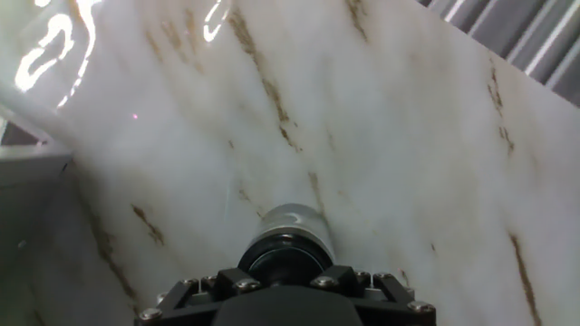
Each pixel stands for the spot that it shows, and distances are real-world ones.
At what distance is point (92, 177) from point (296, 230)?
20.8cm

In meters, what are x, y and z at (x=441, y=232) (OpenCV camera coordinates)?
(0.128, 0.063, 0.353)

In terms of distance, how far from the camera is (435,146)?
13.70 inches

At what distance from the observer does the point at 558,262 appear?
35.1 cm

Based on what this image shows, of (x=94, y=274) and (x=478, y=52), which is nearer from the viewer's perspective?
(x=478, y=52)

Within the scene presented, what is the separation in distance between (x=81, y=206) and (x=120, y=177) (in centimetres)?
4.4

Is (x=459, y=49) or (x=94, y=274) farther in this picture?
(x=94, y=274)

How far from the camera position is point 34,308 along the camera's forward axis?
1.217 ft

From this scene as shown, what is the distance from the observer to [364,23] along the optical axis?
0.343 meters

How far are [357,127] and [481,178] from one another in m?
0.114

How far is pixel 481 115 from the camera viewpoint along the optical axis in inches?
13.60

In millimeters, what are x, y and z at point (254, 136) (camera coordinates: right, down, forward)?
(-33, -20, 353)

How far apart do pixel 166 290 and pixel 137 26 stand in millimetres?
230

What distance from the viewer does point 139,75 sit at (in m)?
0.353

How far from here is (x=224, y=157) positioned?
0.355 metres

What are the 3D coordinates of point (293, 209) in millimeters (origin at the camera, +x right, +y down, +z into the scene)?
(0, 40, 329)

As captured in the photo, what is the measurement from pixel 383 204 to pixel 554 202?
0.468 ft

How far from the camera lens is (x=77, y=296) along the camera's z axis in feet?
1.210

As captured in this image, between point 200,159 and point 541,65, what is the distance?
298 mm

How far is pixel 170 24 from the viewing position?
0.349m
